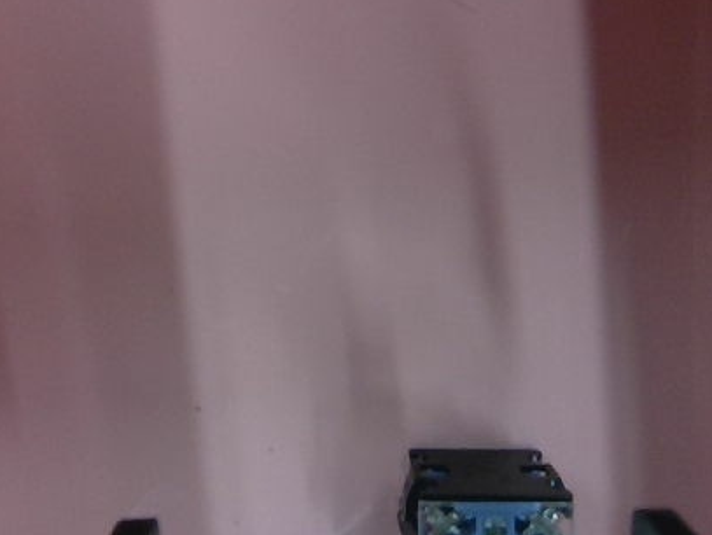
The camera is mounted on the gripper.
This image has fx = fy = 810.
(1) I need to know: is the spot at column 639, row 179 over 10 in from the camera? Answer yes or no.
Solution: no
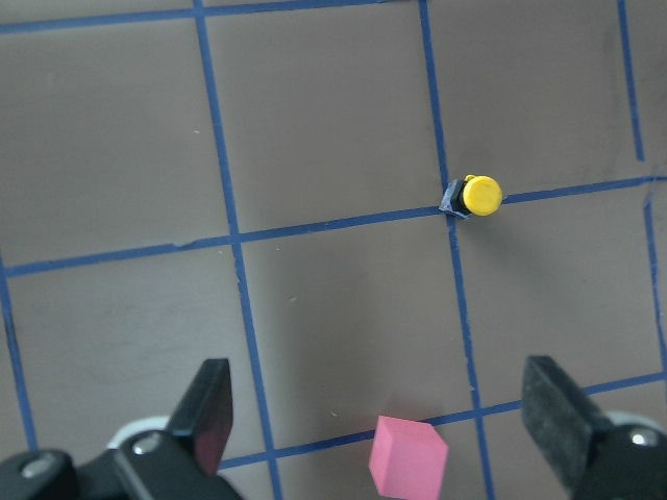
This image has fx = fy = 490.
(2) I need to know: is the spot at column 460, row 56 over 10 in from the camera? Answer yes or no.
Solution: yes
